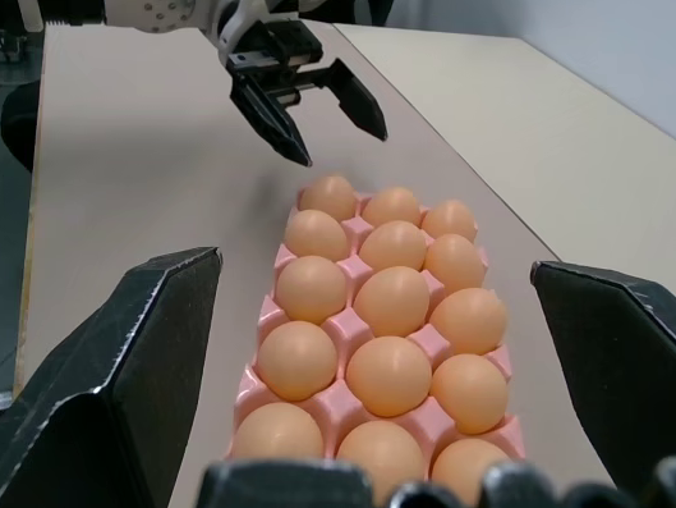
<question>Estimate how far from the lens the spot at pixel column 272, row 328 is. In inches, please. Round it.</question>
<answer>About 11 inches from the camera.</answer>
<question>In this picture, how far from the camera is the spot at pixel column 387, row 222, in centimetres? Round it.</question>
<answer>Approximately 35 centimetres.</answer>
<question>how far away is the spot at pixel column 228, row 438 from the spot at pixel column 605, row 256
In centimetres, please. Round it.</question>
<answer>I get 34 centimetres.</answer>
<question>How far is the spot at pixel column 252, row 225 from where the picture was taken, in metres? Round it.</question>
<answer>Around 0.37 metres.</answer>
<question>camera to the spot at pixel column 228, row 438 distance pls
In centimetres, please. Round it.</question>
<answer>The spot at pixel column 228, row 438 sits about 25 centimetres away.</answer>
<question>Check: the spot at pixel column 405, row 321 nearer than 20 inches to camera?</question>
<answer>yes</answer>
